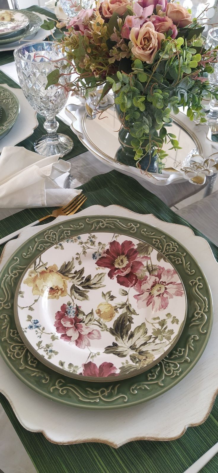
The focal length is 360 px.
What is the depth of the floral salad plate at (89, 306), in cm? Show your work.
Edges: (13, 306), (187, 306)
Physical span ~ 24.2 cm
Span in the image = 187 - 13 = 174 px
Distance from the camera = focal length * physical span / span in the image = 360 * 24.2 / 174 = 50.1 cm
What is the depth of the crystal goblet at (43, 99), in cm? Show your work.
Edges: (35, 42), (52, 156)
Physical span ~ 24.4 cm
Span in the image = sqrt((52 - 35)**2 + (156 - 42)**2) = 115 px
Distance from the camera = focal length * physical span / span in the image = 360 * 24.4 / 115 = 76.4 cm
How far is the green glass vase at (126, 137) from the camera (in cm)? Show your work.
Edges: (115, 109), (158, 164)
Physical span ~ 15.2 cm
Span in the image = sqrt((158 - 115)**2 + (164 - 109)**2) = 70 px
Distance from the camera = focal length * physical span / span in the image = 360 * 15.2 / 70 = 78.2 cm
